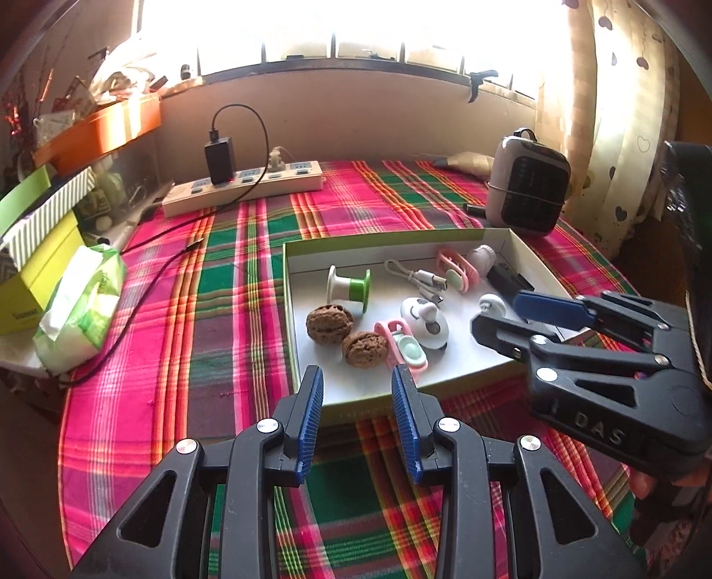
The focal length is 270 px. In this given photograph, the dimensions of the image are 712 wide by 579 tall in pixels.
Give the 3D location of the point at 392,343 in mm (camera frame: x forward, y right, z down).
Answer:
(172, 23, 26)

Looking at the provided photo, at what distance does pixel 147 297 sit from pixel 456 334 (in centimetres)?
29.1

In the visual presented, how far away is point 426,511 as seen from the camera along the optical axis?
0.389ft

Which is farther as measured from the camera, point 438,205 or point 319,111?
point 319,111

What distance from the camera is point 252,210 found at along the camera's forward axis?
33.7 centimetres

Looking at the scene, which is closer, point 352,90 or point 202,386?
point 202,386

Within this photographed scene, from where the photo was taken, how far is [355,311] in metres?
0.216

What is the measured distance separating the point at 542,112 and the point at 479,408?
615 millimetres

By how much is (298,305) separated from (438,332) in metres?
0.112

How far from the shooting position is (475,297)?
23.5cm

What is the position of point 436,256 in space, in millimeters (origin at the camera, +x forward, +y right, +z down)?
(265, 81, -46)

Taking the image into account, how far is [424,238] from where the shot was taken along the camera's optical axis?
0.247 m

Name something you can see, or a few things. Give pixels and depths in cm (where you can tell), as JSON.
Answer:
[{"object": "white panda-faced gadget", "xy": [422, 318], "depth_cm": 18.7}, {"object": "tissue pack", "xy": [82, 303]}, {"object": "power strip", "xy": [242, 187], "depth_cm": 34.4}, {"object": "small heater", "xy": [527, 189], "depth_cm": 27.5}, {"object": "short cable", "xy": [418, 278]}]

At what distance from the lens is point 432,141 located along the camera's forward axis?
20.18 inches

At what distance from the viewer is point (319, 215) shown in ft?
1.051

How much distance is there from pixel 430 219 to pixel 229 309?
0.259 m

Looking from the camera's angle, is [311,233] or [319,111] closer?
[311,233]

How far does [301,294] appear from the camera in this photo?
0.227 m
